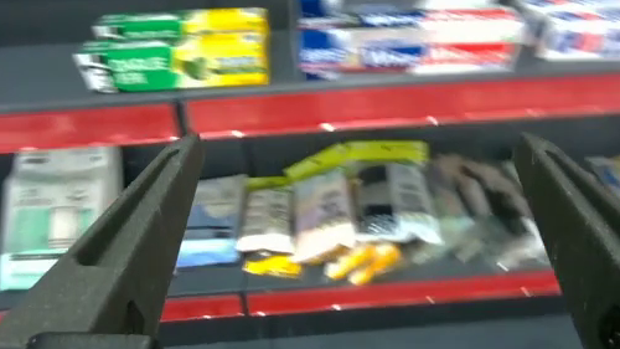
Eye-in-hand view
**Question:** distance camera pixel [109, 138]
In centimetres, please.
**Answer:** 44.0 cm

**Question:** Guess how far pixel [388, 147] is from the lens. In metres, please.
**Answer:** 0.830 m

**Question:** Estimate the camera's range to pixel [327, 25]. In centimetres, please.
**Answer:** 41.2 cm

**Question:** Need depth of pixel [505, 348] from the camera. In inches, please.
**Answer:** 39.5 in

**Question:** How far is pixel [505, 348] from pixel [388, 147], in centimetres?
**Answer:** 60.7 cm

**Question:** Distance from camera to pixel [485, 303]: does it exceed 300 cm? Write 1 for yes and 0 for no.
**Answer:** 0

